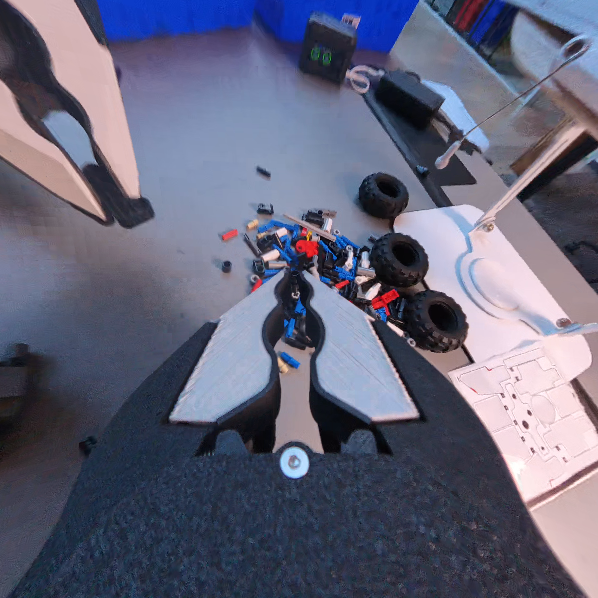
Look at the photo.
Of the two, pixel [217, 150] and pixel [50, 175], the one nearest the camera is pixel [50, 175].
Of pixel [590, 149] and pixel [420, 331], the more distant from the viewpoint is pixel [590, 149].
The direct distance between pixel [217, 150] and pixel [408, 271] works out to 23.3 centimeters.
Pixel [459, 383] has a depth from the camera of 22.2 centimeters.
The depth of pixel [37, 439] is 13.6 centimeters.
